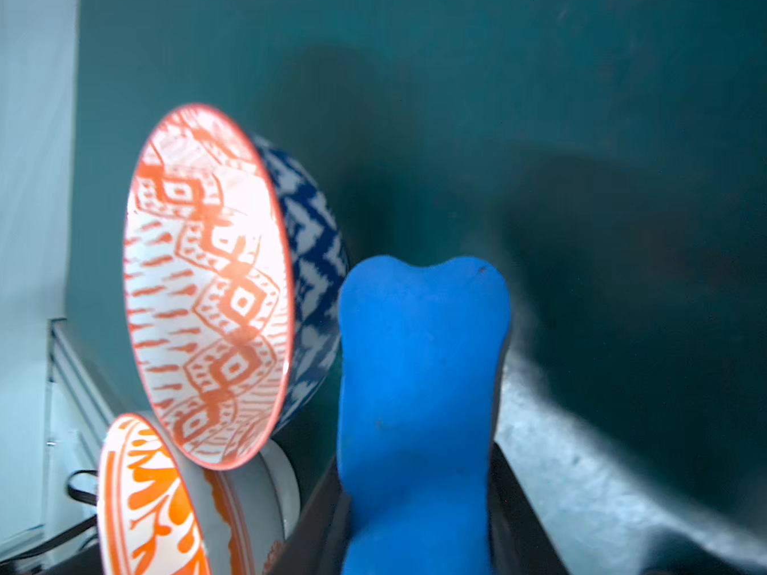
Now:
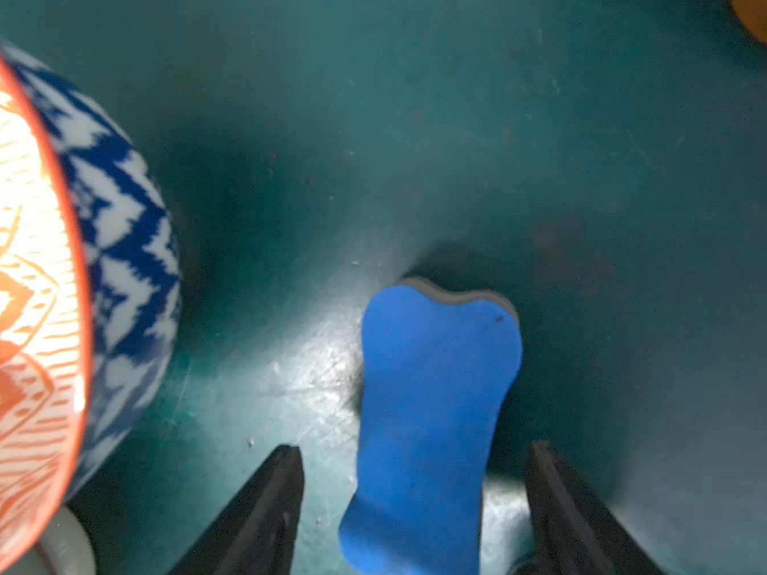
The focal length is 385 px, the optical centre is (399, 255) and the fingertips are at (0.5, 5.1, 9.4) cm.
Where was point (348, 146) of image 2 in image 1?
[464, 169]
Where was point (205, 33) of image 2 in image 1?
[363, 102]
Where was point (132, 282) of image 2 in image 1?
[316, 277]
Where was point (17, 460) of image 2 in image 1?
[257, 402]
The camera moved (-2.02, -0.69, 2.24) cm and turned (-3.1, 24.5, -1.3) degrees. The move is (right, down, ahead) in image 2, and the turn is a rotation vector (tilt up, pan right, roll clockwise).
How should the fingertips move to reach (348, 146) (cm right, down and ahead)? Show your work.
Same point in image 1: (464, 169)
Lens distortion: small
Without the rotation = (464, 169) rotated by (3.1, -24.5, 1.3) degrees = (298, 144)
Parallax in x = 298 - 348 = -50 px
Pixels from centre = 298 - 399 = -101 px
Depth = (focal length * move right - pixels from centre * move ahead) / parallax = (385 * (-2.02) - (-101) * 2.24) / (-50) = (-777.7 - (-226.24)) / (-50) = -551.46 / (-50) = 11.0 cm
Right of the camera ≈ -1.5 cm
Down from the camera ≈ -2.9 cm
Offset = (right, down, depth) - fingertips = (-1.5, -2.9, 11.0) - (0.5, 5.1, 9.4) = (-2.0, -8.0, 1.6) cm
Between the fingers? no
